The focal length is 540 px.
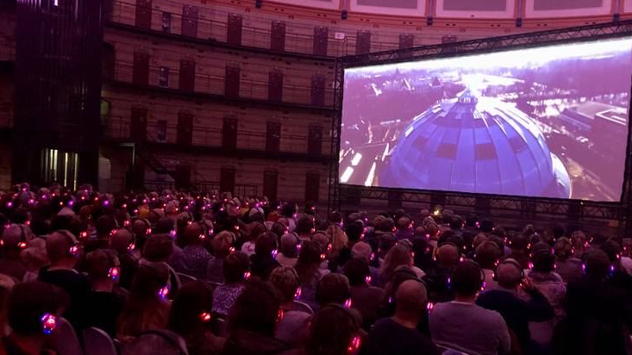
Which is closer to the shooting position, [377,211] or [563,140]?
[563,140]

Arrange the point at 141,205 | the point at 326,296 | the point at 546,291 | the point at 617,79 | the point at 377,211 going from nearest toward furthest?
the point at 326,296 → the point at 546,291 → the point at 141,205 → the point at 617,79 → the point at 377,211

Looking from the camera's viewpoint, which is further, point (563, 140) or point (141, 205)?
point (563, 140)

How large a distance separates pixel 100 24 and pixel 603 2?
83.2ft

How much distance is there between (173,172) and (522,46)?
19388mm

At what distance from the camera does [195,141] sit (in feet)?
105

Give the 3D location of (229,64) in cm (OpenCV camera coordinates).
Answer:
(-512, -673, 3233)

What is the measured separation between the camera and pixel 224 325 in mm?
4535

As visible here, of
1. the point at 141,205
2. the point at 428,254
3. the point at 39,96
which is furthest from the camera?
the point at 39,96

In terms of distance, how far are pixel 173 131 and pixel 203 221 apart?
922 inches

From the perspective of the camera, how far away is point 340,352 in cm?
289

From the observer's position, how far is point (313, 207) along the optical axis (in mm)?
14578

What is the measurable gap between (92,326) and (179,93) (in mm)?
27607

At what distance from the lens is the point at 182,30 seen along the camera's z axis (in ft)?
102

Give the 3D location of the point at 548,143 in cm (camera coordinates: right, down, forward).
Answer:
(798, -117, 1860)

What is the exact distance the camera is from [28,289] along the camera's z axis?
3.24m

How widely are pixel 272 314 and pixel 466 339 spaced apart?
1790 millimetres

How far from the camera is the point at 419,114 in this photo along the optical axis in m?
22.4

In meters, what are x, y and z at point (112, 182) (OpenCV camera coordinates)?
(-10.89, 0.25, 29.20)

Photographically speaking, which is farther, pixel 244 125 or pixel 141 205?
pixel 244 125

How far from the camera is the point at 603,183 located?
689 inches

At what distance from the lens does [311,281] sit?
6.11 meters

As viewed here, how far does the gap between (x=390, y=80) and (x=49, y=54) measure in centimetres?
1415
